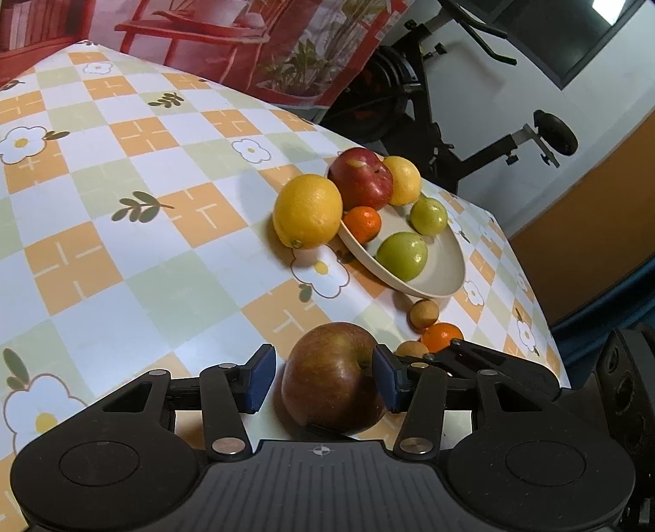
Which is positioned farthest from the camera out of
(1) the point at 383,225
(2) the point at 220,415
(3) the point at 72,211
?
(1) the point at 383,225

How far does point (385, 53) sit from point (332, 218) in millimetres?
1247

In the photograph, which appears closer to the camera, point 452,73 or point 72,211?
point 72,211

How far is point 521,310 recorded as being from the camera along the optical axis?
1.492 ft

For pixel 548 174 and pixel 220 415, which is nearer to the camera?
pixel 220 415

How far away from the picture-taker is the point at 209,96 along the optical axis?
0.338 metres

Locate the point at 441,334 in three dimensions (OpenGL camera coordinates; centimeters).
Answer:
(9.8, -5.8, -25.7)

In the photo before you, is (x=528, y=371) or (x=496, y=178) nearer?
(x=528, y=371)

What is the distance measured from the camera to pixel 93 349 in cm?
13.7

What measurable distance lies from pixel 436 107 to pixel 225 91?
1.296 metres

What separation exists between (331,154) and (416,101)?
0.993 metres

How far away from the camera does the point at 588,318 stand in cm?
73.3

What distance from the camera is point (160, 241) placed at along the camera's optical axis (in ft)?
0.654

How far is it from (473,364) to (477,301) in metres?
0.225

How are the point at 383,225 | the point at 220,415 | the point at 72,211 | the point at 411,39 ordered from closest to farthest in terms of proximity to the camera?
the point at 220,415 → the point at 72,211 → the point at 383,225 → the point at 411,39

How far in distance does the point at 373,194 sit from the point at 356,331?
0.166 meters

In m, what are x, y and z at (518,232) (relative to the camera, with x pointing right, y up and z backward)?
(0.577, 0.105, -0.839)

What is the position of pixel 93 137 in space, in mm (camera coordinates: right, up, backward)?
(-207, 117, -210)

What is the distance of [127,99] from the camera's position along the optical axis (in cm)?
25.8

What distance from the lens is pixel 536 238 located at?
799mm

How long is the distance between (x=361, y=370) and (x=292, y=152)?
0.922ft

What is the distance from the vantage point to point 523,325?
0.427m

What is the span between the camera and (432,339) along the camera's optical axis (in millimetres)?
258
